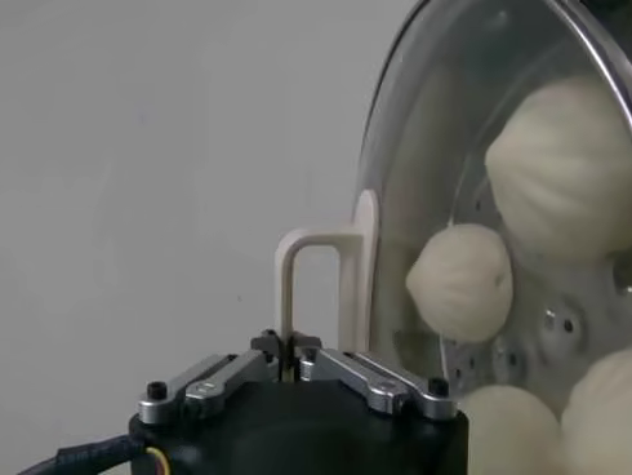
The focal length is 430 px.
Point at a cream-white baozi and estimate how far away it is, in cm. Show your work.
Location: (459, 278)
Edge pixels: (459, 225), (459, 340)
Span in pixels = 340 - 225 = 115 px
True span ≈ 7.3 cm
Distance = focal length × true span / span in pixels = 430 × 7.3 / 115 = 27.3 cm
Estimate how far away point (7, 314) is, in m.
0.580
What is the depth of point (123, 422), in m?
0.600
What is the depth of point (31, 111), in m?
0.540
